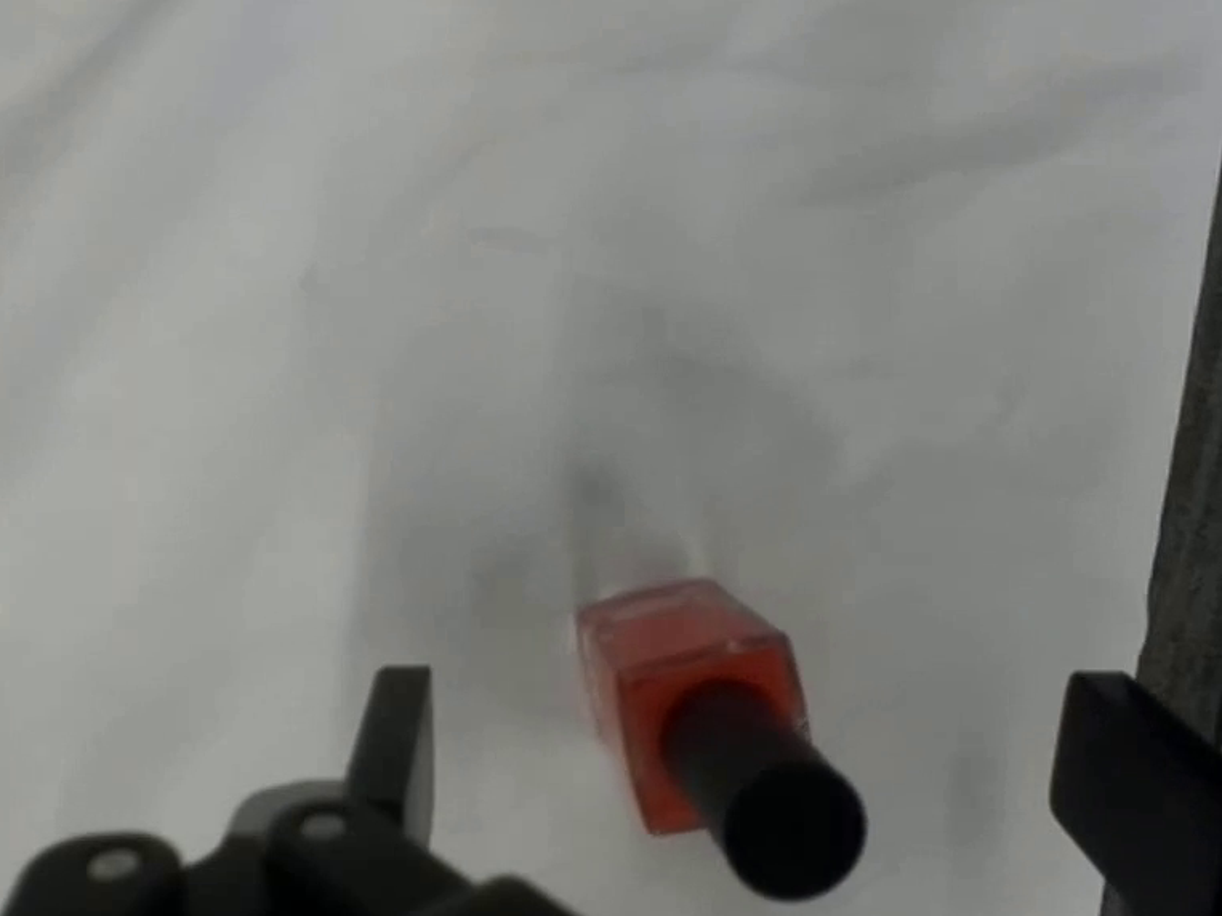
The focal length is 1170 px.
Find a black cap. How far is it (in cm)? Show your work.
Location: (782, 809)
Endpoints: (712, 839), (807, 743)
Span in the image = √((807 - 712)² + (839 - 743)²) = 135 px
Actual span ≈ 1.6 cm
Distance from the camera = focal length × actual span / span in the image = 1170 × 1.6 / 135 = 13.9 cm
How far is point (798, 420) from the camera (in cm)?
20.7
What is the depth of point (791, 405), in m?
0.21
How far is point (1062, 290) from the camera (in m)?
0.21
